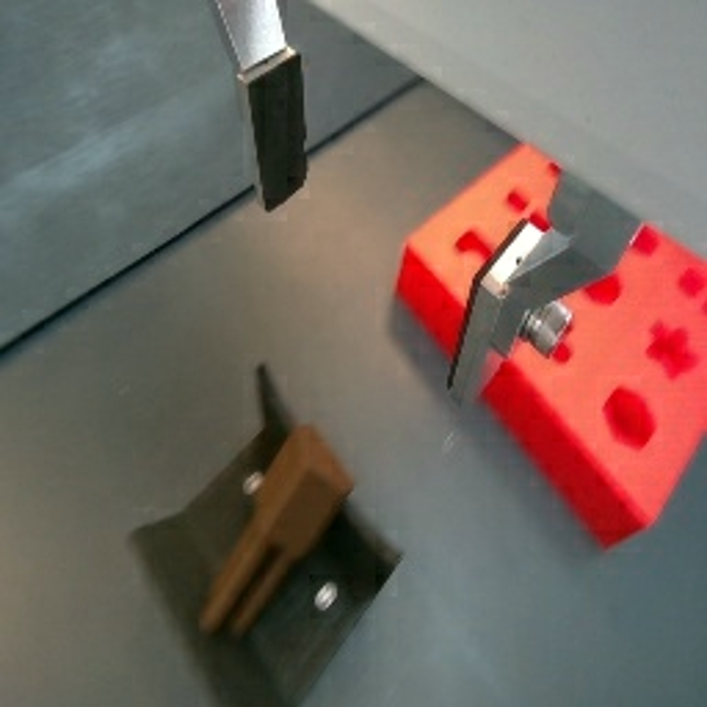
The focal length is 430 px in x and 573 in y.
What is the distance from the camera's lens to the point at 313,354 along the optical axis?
36.1cm

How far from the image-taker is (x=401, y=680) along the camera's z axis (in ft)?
0.888

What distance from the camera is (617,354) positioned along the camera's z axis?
0.330 metres

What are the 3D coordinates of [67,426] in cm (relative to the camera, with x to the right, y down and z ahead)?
(-20.4, 4.1, 31.4)

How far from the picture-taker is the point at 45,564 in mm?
276

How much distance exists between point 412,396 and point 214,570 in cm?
17.9

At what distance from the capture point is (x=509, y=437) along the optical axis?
0.348 meters

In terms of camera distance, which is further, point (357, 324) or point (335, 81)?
point (335, 81)

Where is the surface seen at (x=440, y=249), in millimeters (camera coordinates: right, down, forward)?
(78, -64, 355)

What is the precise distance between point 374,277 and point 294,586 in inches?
8.46

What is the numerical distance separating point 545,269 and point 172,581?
0.243 m

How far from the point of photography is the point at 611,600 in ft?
0.997

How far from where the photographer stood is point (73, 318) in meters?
0.349

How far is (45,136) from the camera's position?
1.090 feet

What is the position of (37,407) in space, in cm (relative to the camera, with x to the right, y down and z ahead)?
(-22.9, 3.0, 31.7)

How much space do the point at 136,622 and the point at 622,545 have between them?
0.344m

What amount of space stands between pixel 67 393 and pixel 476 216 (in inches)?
13.69

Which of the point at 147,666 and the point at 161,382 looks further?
the point at 161,382

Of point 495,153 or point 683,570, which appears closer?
point 683,570

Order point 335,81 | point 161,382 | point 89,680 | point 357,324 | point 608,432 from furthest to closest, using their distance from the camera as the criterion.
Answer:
1. point 335,81
2. point 357,324
3. point 161,382
4. point 608,432
5. point 89,680

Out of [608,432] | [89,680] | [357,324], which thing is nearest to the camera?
[89,680]

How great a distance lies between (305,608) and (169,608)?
0.270 ft

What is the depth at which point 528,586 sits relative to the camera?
30.2 cm
